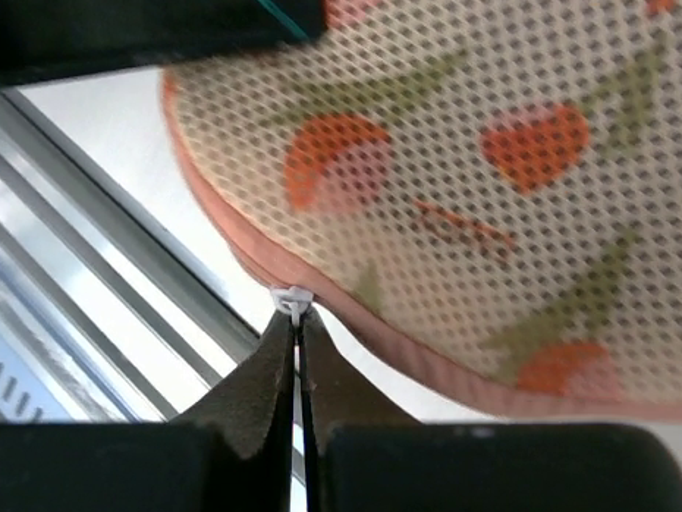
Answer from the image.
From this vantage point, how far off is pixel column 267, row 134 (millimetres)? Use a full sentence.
The camera is separated from pixel column 267, row 134 by 142 millimetres.

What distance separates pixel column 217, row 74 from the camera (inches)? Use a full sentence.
The camera is separated from pixel column 217, row 74 by 5.5 inches.

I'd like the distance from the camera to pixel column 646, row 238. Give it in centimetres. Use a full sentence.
Measured from the camera, pixel column 646, row 238 is 12.4 centimetres away.

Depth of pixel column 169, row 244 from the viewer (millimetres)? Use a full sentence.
From the lens, pixel column 169, row 244 is about 230 millimetres away.

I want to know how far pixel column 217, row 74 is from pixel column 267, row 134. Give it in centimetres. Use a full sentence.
distance from pixel column 217, row 74 to pixel column 267, row 134 is roughly 2.0 centimetres

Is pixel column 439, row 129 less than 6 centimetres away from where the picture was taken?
Nope

